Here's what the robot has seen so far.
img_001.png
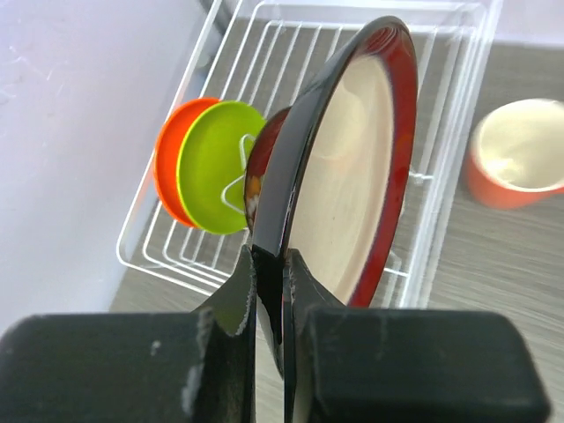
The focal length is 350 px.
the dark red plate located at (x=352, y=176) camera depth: 0.223m
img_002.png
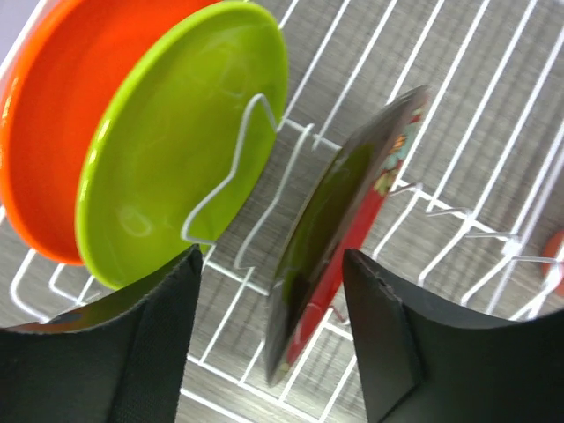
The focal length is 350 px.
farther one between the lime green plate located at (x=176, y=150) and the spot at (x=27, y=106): the lime green plate located at (x=176, y=150)
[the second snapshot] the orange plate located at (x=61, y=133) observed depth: 0.124m
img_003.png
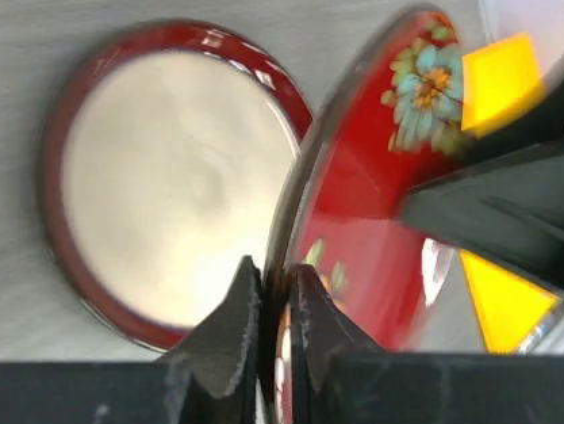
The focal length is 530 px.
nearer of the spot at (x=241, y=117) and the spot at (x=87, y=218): the spot at (x=87, y=218)
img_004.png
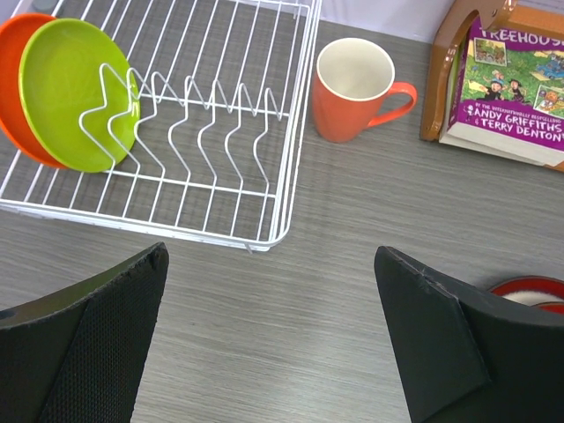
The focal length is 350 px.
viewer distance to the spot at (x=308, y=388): 0.344m
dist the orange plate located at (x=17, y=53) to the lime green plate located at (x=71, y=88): 0.048m
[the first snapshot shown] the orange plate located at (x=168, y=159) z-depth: 0.353m
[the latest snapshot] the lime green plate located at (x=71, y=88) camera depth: 0.344m
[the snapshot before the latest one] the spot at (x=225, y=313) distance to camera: 0.102m
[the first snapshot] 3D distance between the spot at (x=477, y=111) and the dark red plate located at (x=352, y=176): 0.266m
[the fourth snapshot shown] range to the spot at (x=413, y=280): 0.112m
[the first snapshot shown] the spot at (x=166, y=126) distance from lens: 0.349m
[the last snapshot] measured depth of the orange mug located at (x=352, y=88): 0.427m
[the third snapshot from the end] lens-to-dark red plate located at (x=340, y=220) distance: 0.109m
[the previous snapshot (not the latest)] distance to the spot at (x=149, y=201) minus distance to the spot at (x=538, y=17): -0.320m
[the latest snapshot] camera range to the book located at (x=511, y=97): 0.386m
